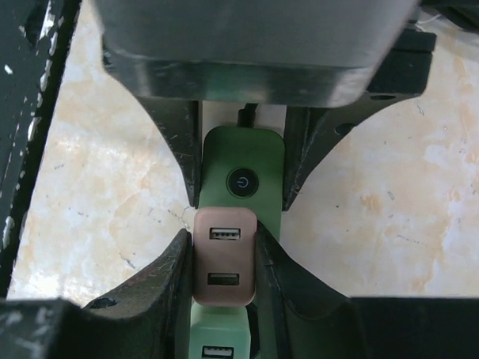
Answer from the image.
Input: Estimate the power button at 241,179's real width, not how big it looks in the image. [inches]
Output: 0.7in
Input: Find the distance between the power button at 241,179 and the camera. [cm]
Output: 18.4cm
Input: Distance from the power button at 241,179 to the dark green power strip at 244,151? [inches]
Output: 0.6in
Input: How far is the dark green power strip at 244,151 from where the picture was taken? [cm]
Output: 18.5cm
